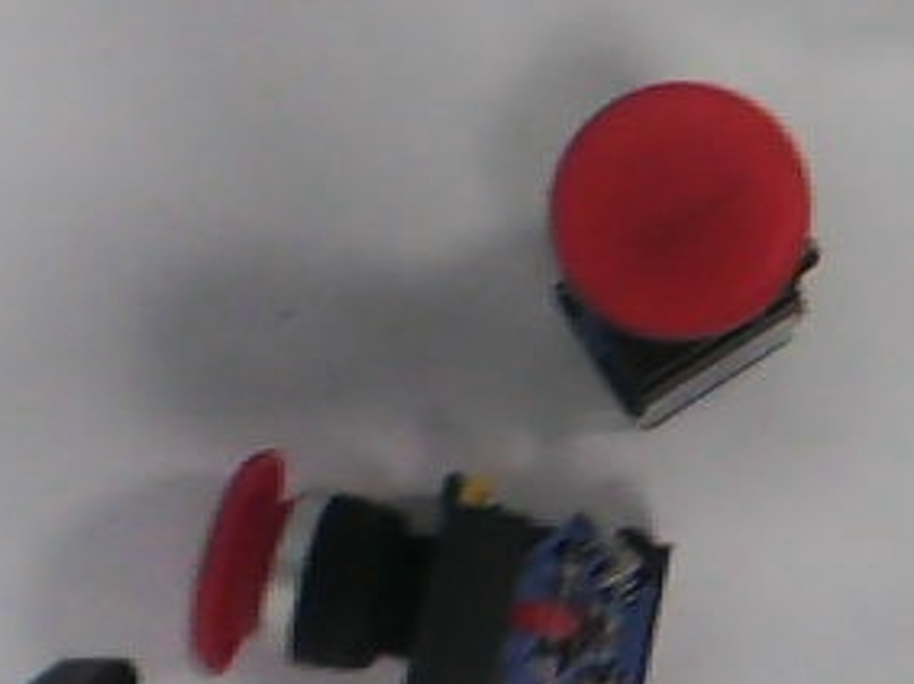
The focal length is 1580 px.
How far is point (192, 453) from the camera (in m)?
0.301
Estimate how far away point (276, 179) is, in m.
0.314
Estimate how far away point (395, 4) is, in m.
0.322
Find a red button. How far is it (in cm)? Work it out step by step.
Pixel: (683, 182)
Edges: (550, 209), (809, 209)
Span in the image = 809 - 550 = 259 px
Physical span ≈ 3.8 cm
Distance from the camera = focal length * physical span / span in the image = 1580 * 3.8 / 259 = 23.2 cm
